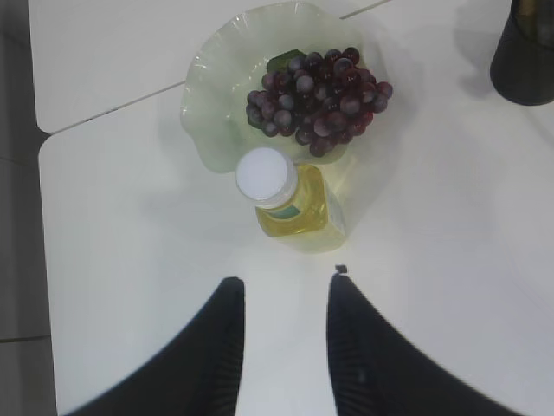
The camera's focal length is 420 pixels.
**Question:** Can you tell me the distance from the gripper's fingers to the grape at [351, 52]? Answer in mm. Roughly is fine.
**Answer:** About 369 millimeters

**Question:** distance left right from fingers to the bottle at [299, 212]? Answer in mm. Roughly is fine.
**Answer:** Right 12 millimeters

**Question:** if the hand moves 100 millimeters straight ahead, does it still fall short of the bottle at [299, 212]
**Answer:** Yes

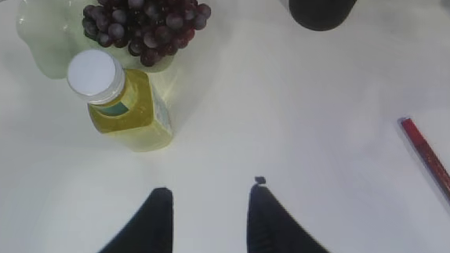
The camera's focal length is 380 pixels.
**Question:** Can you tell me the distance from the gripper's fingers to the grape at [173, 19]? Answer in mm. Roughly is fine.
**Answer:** About 324 millimeters

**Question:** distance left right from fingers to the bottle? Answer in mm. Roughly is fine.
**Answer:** Left 71 millimeters

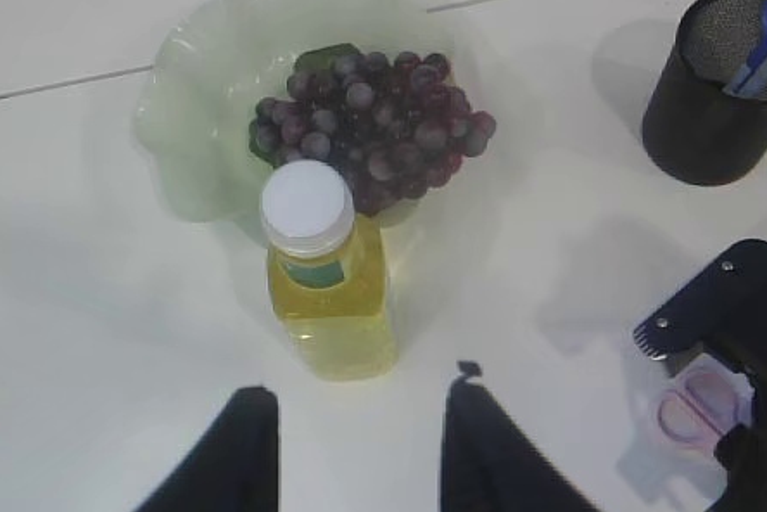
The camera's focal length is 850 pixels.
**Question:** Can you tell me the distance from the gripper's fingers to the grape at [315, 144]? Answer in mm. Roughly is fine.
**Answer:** About 426 millimeters

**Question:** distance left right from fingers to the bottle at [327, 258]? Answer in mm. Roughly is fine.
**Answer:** Left 12 millimeters

